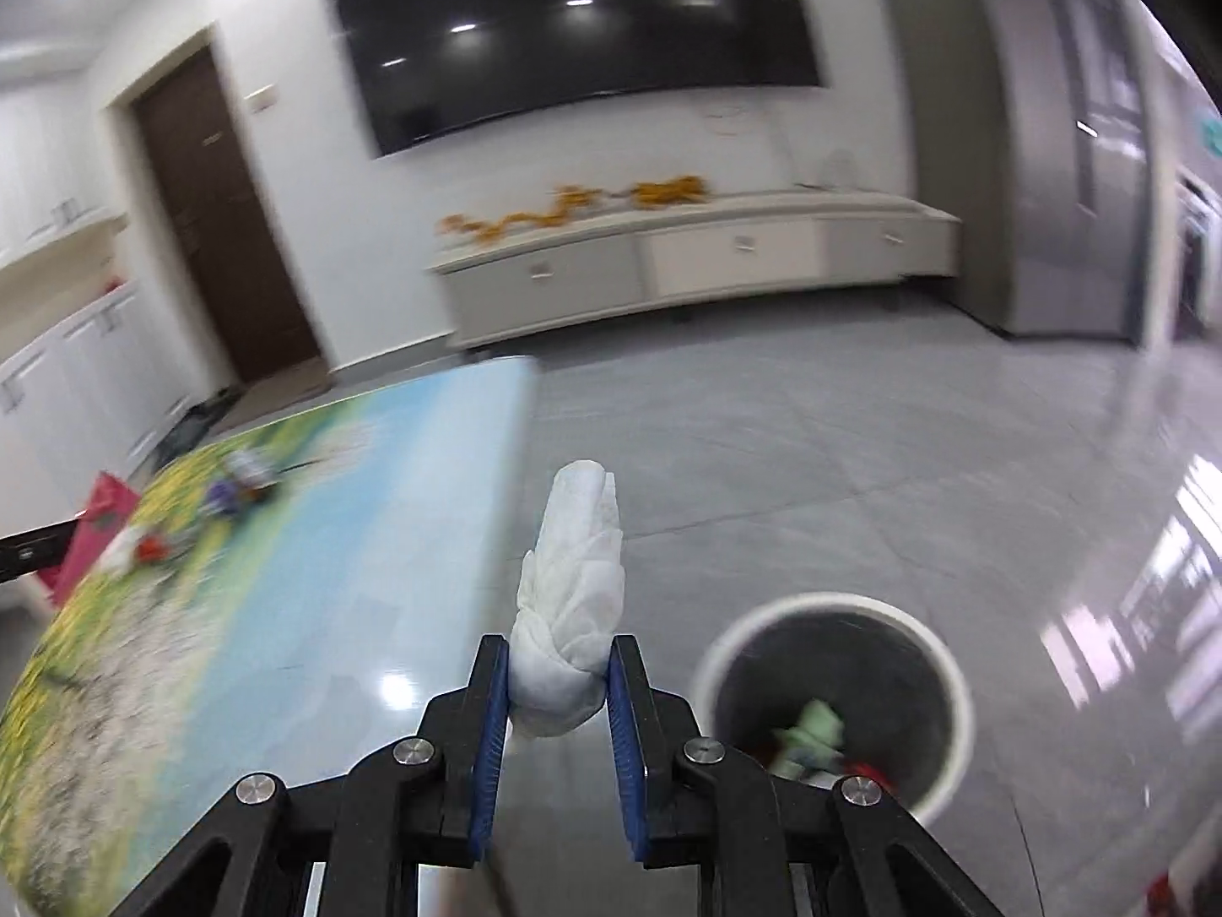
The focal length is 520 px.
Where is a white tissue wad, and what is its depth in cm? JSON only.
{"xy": [573, 611], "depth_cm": 11.2}
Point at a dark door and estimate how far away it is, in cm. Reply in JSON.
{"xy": [223, 223], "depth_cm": 196.5}
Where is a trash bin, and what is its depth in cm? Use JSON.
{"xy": [839, 700], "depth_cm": 47.9}
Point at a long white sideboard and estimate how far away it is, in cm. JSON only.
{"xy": [683, 269], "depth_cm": 143.3}
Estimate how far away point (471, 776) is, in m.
0.074
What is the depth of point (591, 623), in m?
0.113
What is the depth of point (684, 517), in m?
0.950
